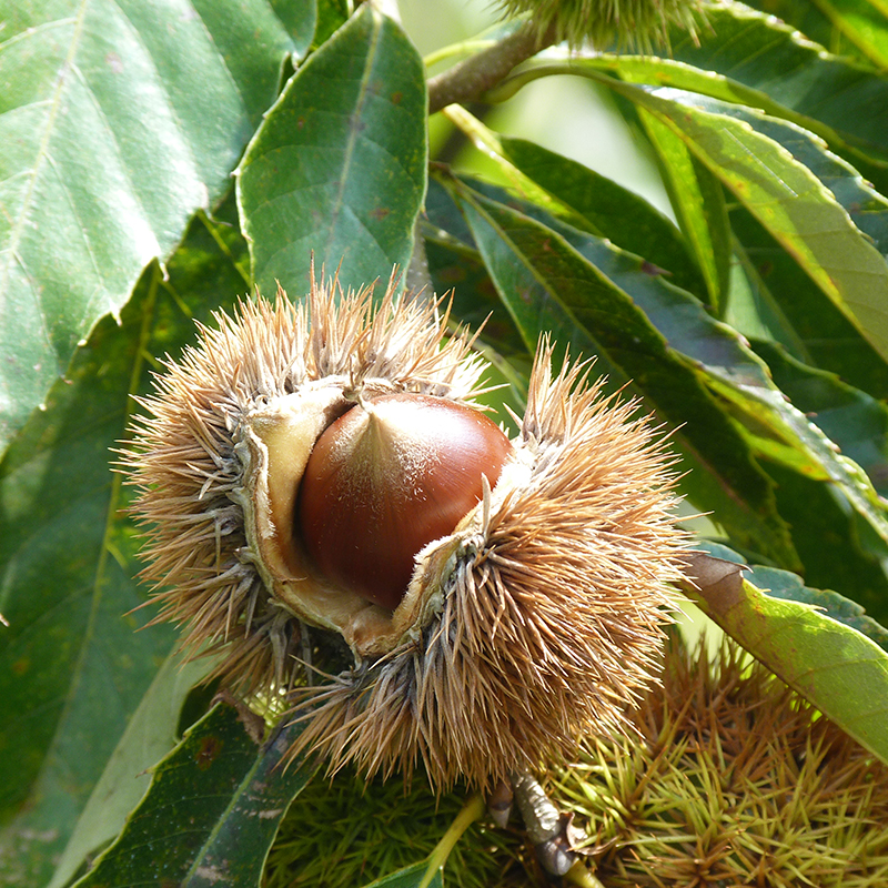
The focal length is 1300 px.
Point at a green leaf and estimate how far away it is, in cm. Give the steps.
Pixel: (625, 359)
Endpoints: (455, 182), (795, 562)
Size in the image = sqrt((795 - 455)**2 + (562 - 182)**2) = 510 px
Physical size ~ 8.3 cm
Distance = focal length * physical size / size in the image = 1300 * 8.3 / 510 = 21.2 cm
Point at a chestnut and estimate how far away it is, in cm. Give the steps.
Pixel: (393, 486)
Endpoints: (318, 568), (468, 409)
Size in the image = sqrt((468 - 318)**2 + (568 - 409)**2) = 219 px
Physical size ~ 2.8 cm
Distance = focal length * physical size / size in the image = 1300 * 2.8 / 219 = 16.6 cm
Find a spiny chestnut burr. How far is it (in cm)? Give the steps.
Pixel: (431, 574)
Endpoints: (147, 401), (657, 667)
Size in the image = sqrt((657 - 147)**2 + (667 - 401)**2) = 575 px
Physical size ~ 7.5 cm
Distance = focal length * physical size / size in the image = 1300 * 7.5 / 575 = 17.0 cm
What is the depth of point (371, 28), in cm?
20.9
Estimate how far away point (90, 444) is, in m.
0.230
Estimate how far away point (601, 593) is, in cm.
16.1
